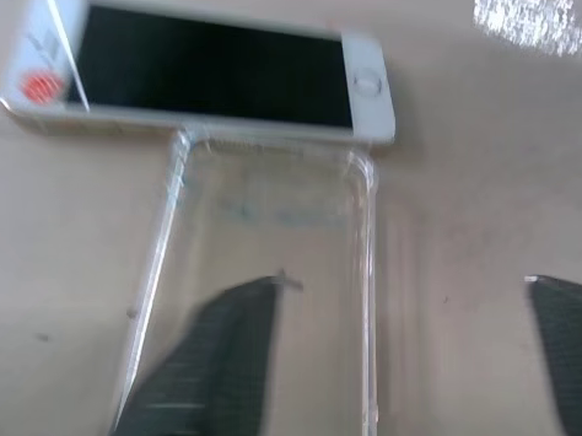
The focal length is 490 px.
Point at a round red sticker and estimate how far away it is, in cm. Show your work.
Location: (41, 84)
Edges: (27, 97), (53, 72)
Size in pixels = sqrt((53 - 27)**2 + (97 - 72)**2) = 36 px
Physical size ~ 1.1 cm
Depth = focal length * physical size / size in pixels = 490 * 1.1 / 36 = 15.0 cm
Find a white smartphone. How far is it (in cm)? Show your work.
Location: (96, 58)
Edges: (14, 51), (385, 78)
Size in pixels = sqrt((385 - 14)**2 + (78 - 51)**2) = 372 px
Physical size ~ 12.3 cm
Depth = focal length * physical size / size in pixels = 490 * 12.3 / 372 = 16.2 cm
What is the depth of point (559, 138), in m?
0.20
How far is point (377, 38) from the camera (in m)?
0.20
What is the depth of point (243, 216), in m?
0.14
